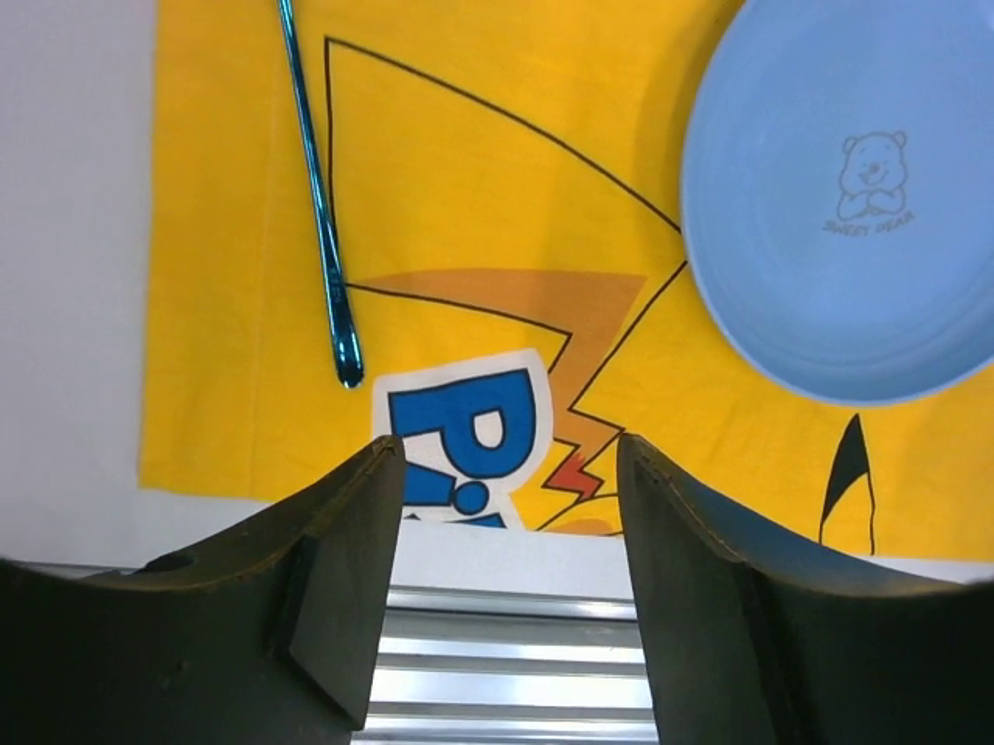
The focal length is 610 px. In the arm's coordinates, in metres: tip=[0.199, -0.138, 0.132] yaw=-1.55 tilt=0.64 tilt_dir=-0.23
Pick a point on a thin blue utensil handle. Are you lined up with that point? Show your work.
Thin blue utensil handle: at (350, 368)
Where the gripper would land if lowered vertically: (461, 349)
Error right in the picture ~ -0.048 m
Error up in the picture ~ -0.006 m
Picture right, in the arm's axes = (cos(yaw), sin(yaw)) = (cos(-1.55), sin(-1.55)) = (0.021, -1.000)
Picture up, in the arm's axes = (-sin(yaw), cos(yaw)) = (1.000, 0.021)
Move = error right * picture right + error up * picture up = -0.048 * (0.021, -1.000) + (-0.006) * (1.000, 0.021) = (-0.007, 0.048) m
Goal = tip + move = (0.199, -0.138) + (-0.007, 0.048) = (0.192, -0.090) m
Length of the move = sqrt((-0.007)**2 + 0.048**2) = 0.049 m
Lined up (within 0.02 m)? 0.049 >= 0.02, so no
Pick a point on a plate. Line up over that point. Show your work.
Plate: at (836, 190)
Where the gripper would land if lowered vertically: (461, 349)
Error right in the picture ~ 0.168 m
Error up in the picture ~ 0.067 m
Picture right, in the arm's axes = (cos(yaw), sin(yaw)) = (cos(-1.55), sin(-1.55)) = (0.021, -1.000)
Picture up, in the arm's axes = (-sin(yaw), cos(yaw)) = (1.000, 0.021)
Move = error right * picture right + error up * picture up = 0.168 * (0.021, -1.000) + 0.067 * (1.000, 0.021) = (0.071, -0.167) m
Goal = tip + move = (0.199, -0.138) + (0.071, -0.167) = (0.270, -0.305) m
Length of the move = sqrt(0.071**2 + (-0.167)**2) = 0.181 m
Lined up before the move (within 0.02 m)? 0.181 >= 0.02, so no
